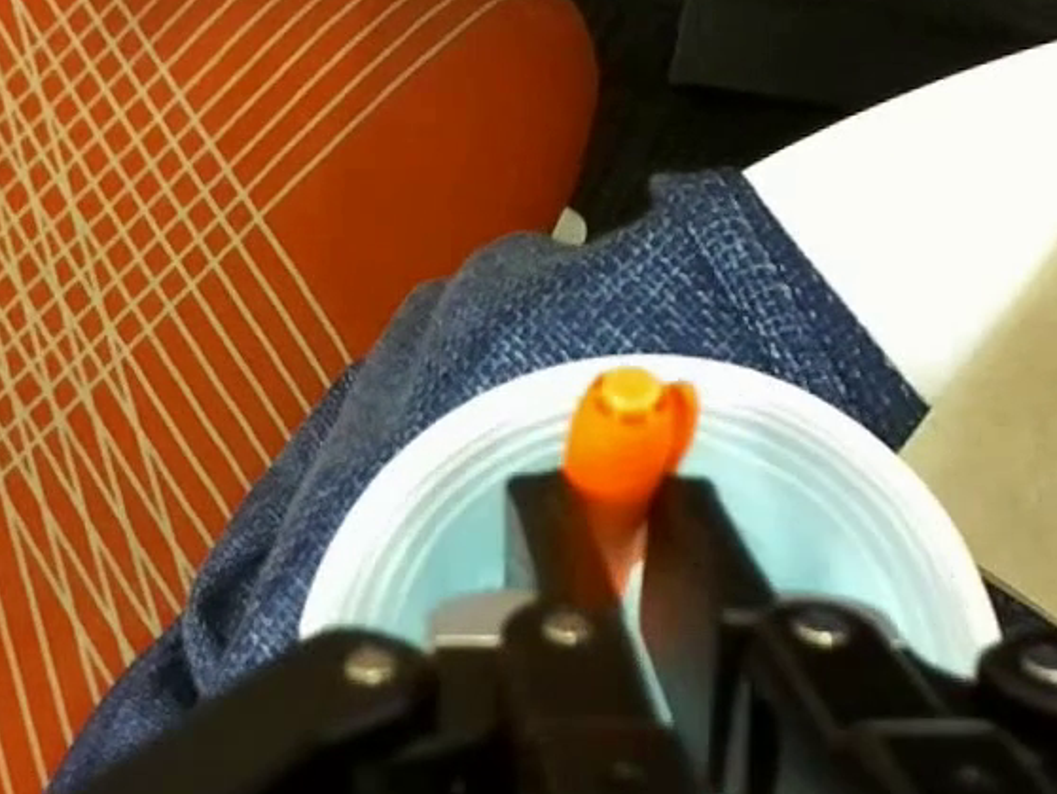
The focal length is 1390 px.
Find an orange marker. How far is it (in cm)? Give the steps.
Pixel: (635, 417)
Opposite edges: (564, 450), (657, 489)
Apparent size = √((657 - 564)² + (489 - 450)²) = 101 px
Actual size ≈ 1.2 cm
Distance = focal length · actual size / apparent size = 1390 · 1.2 / 101 = 16.5 cm
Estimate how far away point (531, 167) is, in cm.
65.4
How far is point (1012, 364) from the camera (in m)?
0.284
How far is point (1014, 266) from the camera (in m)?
0.291
